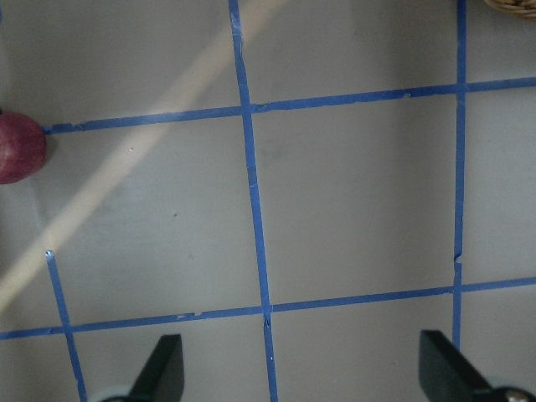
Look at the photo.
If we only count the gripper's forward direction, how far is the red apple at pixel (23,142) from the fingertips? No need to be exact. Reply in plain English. Only counting the approach direction, the red apple at pixel (23,142) is forward of the fingertip plane by 9 in.
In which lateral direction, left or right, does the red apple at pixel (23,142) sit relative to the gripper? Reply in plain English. Relative to the gripper, the red apple at pixel (23,142) is on the left.
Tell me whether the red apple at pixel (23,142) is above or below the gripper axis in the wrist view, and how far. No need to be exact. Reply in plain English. In the gripper frame, the vertical correction needed to align with the red apple at pixel (23,142) is 4 in up.
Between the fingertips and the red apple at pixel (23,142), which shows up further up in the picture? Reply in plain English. In the picture, the red apple at pixel (23,142) appears further up.
